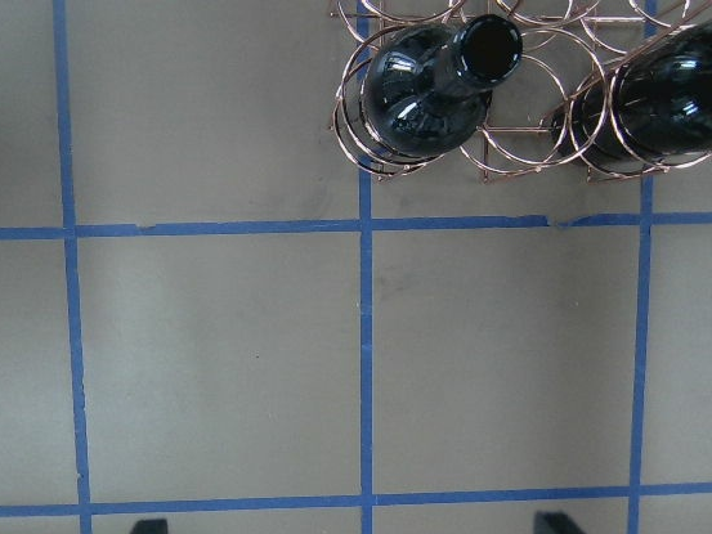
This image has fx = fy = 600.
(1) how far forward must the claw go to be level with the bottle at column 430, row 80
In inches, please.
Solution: 6.1 in
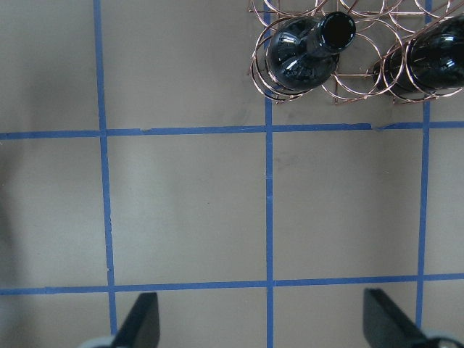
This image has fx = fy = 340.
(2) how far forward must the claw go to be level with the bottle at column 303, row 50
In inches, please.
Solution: 6.3 in
